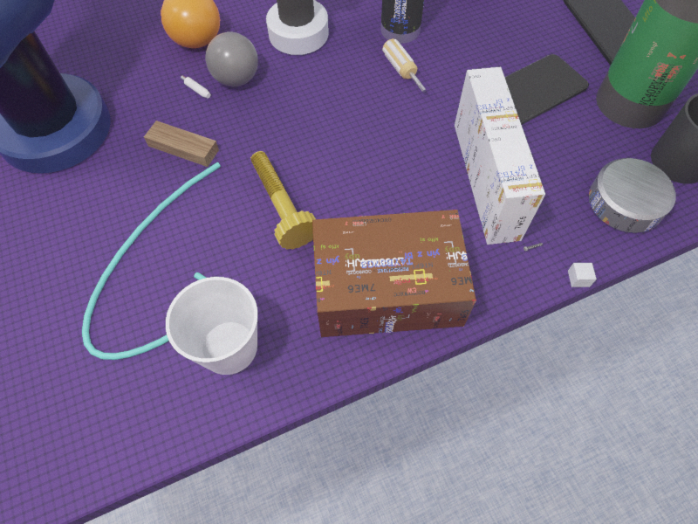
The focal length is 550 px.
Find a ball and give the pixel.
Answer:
(231, 58)

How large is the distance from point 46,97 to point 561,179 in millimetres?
604

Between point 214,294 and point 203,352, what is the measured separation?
0.07 meters

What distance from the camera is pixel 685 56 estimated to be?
60.0 cm

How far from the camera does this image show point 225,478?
4.476 ft

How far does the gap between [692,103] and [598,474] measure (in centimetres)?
103.9

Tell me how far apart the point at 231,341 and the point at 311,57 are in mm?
421

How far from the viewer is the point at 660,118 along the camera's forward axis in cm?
69.5

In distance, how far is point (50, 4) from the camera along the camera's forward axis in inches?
22.84

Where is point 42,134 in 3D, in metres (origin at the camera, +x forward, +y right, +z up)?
(0.654, -0.363, 0.151)

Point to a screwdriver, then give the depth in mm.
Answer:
[401, 61], 728 mm

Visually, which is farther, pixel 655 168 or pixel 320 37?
pixel 320 37

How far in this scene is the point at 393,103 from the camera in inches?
28.51

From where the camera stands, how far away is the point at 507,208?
0.56m

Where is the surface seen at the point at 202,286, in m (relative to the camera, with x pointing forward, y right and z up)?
(0.521, -0.138, -0.023)

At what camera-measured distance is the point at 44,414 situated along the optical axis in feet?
1.76

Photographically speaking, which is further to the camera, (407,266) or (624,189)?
(624,189)

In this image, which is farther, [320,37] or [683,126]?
[320,37]

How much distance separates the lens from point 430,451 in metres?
1.39
